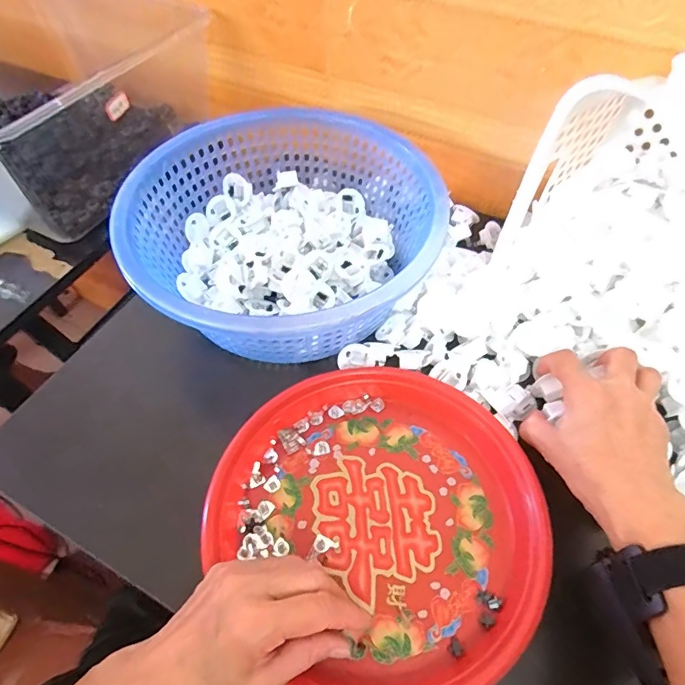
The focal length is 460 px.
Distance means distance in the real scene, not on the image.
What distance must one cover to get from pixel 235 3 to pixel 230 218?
0.771 feet

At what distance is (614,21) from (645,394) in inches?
11.72

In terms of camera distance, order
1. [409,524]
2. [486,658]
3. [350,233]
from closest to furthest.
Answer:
[486,658]
[409,524]
[350,233]

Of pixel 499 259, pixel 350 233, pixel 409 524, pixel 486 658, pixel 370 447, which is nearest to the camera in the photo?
pixel 486 658

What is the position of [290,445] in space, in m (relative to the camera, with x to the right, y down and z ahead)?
(-0.043, 0.087, 0.384)

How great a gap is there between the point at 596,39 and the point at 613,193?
0.12 m

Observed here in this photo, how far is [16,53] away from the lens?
76.4cm

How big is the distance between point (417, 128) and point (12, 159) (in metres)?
0.45

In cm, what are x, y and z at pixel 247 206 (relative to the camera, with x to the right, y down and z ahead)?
(-10.1, -14.4, 50.7)

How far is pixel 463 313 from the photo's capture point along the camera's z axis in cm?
43.2

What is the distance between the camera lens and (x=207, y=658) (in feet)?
0.77

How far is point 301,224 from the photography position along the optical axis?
478 millimetres

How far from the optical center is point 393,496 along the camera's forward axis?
0.36 meters

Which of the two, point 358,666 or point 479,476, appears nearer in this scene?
point 358,666

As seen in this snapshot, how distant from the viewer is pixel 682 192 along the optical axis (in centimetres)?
38.7

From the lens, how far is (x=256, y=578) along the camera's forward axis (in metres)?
0.26

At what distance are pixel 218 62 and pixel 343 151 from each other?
20.1cm

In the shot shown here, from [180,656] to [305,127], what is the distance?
466 mm

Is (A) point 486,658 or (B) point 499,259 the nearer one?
(A) point 486,658

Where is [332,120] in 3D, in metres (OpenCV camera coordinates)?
(-0.009, -0.219, 0.478)

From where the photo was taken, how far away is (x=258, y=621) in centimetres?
23.9

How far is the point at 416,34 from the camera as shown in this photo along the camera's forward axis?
464 mm

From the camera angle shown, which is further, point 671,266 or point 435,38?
point 435,38
